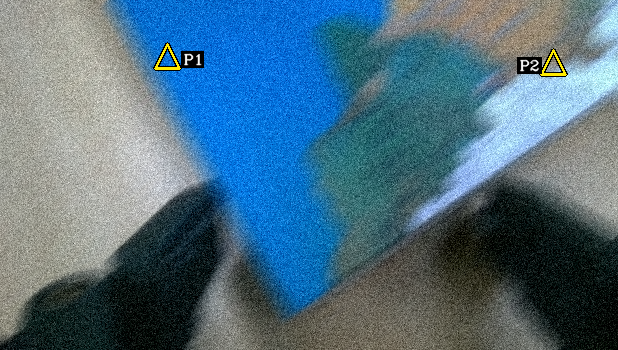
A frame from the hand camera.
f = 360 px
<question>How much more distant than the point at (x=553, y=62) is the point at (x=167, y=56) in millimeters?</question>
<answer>21 mm more distance.</answer>
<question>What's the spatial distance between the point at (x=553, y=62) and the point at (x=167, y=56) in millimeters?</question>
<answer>I'd say 98 mm.</answer>
